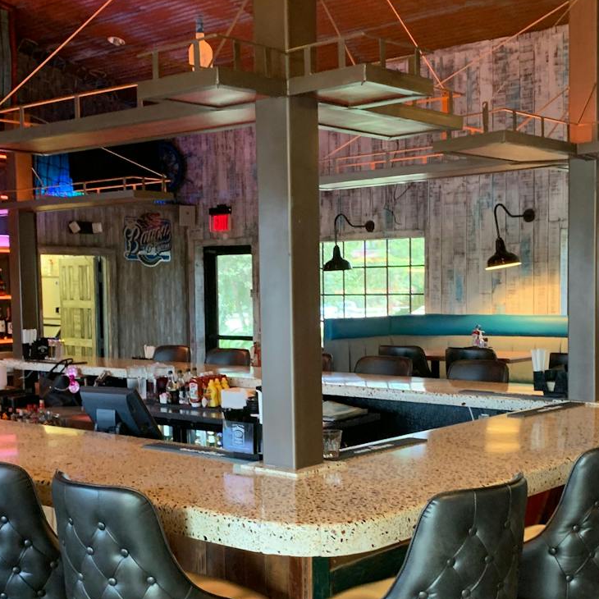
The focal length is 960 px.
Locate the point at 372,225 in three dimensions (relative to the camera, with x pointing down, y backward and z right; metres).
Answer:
(-0.84, -11.02, 0.84)

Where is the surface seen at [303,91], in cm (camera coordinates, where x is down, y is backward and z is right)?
(-64, -301, 1)

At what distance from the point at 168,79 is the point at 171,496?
123cm

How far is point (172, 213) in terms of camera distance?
12.4 m

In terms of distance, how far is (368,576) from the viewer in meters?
2.90

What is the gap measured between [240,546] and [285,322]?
836 mm

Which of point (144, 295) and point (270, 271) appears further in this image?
point (144, 295)

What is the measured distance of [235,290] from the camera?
12.4 m

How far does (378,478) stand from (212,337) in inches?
380

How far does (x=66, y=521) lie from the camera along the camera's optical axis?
2403 millimetres

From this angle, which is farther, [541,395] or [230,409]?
[541,395]

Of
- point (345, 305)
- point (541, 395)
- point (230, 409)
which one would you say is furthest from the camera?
point (345, 305)

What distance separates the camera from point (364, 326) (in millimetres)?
9912

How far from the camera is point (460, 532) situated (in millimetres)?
2204

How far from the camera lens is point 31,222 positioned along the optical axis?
793cm

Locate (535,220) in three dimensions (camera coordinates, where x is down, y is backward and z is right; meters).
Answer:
(-0.80, -9.84, 2.40)

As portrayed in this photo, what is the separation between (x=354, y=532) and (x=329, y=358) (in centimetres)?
468

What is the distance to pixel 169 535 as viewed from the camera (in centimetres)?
297

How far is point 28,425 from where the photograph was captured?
423cm

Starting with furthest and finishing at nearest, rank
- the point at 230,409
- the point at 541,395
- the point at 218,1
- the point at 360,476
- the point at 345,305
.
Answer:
the point at 345,305 → the point at 218,1 → the point at 541,395 → the point at 230,409 → the point at 360,476

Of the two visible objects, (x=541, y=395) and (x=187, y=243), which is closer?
(x=541, y=395)

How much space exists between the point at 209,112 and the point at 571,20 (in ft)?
7.78

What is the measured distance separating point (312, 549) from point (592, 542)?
3.07ft
